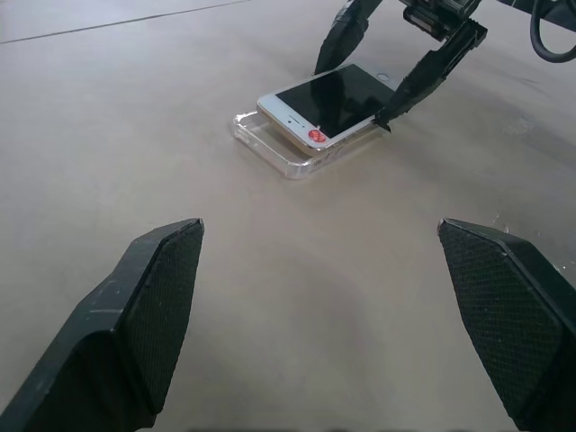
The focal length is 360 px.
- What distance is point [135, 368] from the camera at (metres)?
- ~0.060 m
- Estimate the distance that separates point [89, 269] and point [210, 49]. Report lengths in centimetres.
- ~20.7 cm
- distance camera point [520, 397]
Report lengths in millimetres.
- ~65 mm
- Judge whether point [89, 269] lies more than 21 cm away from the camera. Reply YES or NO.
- NO
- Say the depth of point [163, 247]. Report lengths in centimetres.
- ~7.3 cm
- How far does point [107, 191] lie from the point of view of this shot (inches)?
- ~6.3 in
